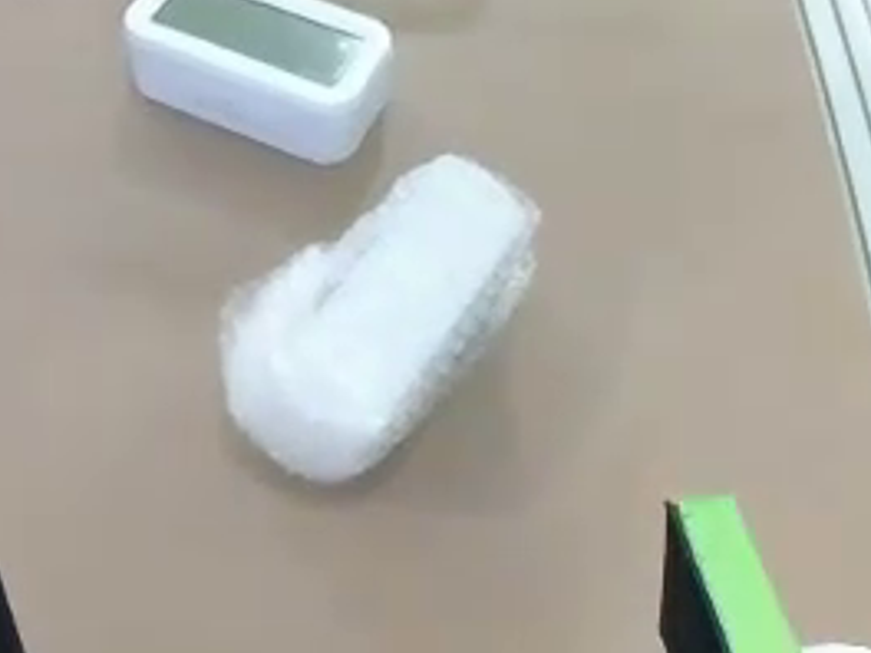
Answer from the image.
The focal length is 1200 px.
Can I get the width of the bubble-wrapped clock at (381, 314)? [inches] Digits only.
Answer:
3.2
Quick one: depth of the bubble-wrapped clock at (381, 314)? [inches] Digits only.
Answer:
18.8
What's the span of the bubble-wrapped clock at (381, 314) along its longest direction? [inches] Digits only.
Answer:
6.3
The bare white clock at (258, 54) is how far from the camera? [inches] Digits only.
Answer:
23.9
